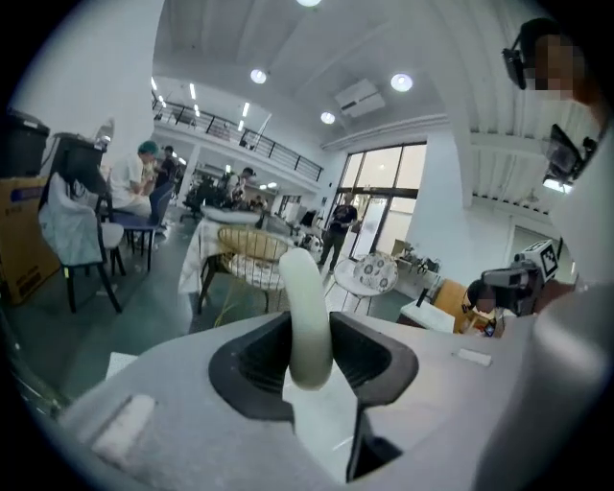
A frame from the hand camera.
Measured from the camera, pixel (198, 195) is 2.8 m away.
The camera sees pixel (211, 326) at a depth of 0.8 m.
The depth at pixel (361, 262) is 1.4 m.
